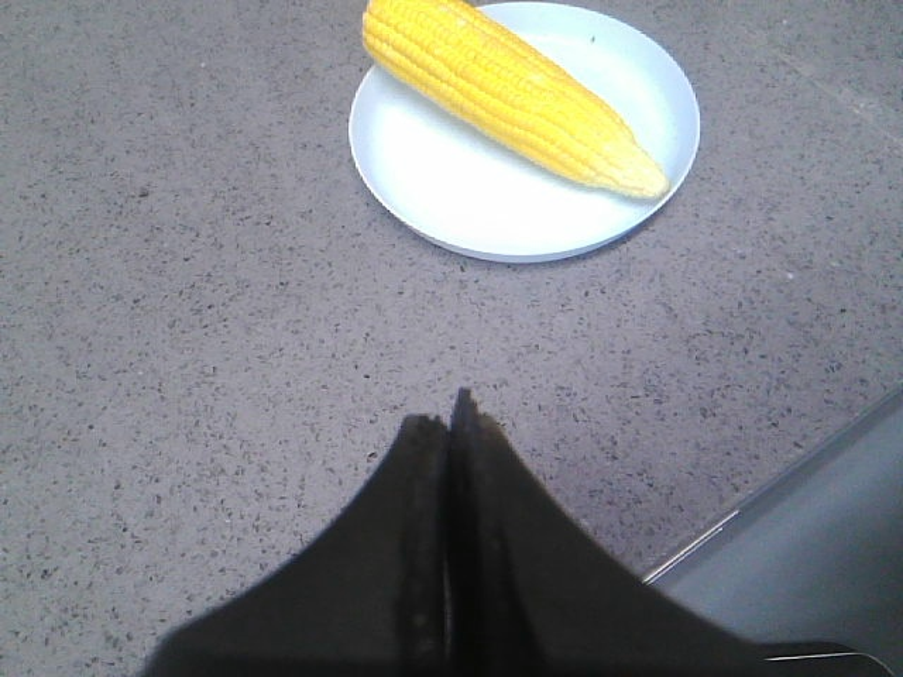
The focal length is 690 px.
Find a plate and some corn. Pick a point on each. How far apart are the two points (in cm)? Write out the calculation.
Plate: at (471, 196), depth: about 36.2 cm
Corn: at (443, 48), depth: about 34.7 cm
Offset in the image plane: about 7.3 cm
Depth offset = 36.2 - 34.7 = 1.5 cm
Distance = sqrt(offset in the image plane^2 + depth offset^2) = sqrt(7.3^2 + 1.5^2) = 7.5 cm
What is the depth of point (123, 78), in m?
0.433
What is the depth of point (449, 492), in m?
0.105
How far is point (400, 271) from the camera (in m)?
0.345
